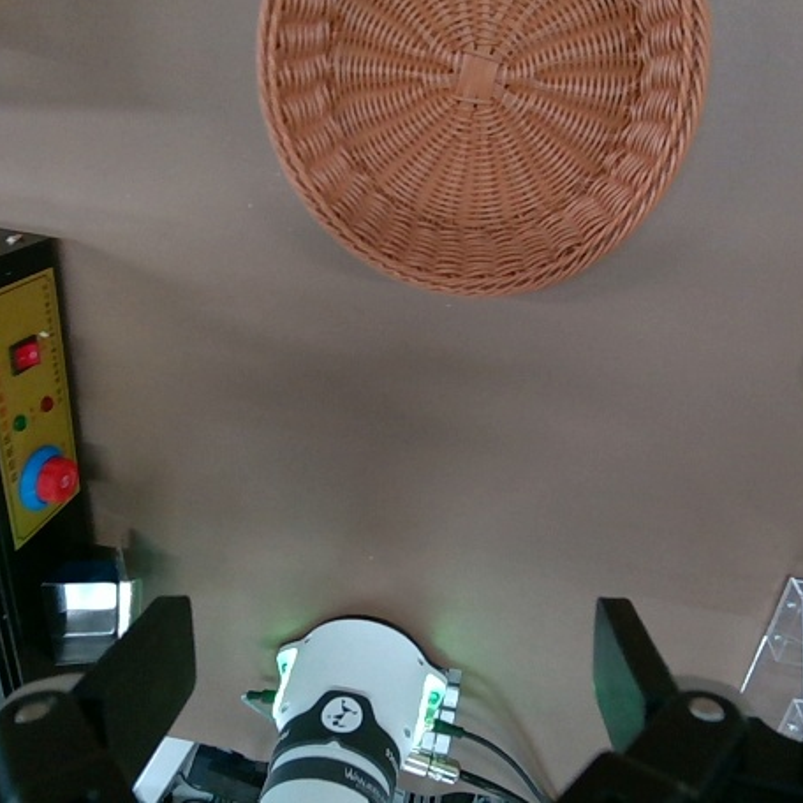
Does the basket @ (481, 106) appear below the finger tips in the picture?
No.
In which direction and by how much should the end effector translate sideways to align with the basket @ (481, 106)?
Right: 1.4 inches.
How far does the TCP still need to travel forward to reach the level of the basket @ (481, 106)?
14.5 inches.
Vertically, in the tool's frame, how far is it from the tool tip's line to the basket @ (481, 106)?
Up: 7.8 inches.
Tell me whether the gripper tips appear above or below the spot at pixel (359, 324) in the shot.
Below.
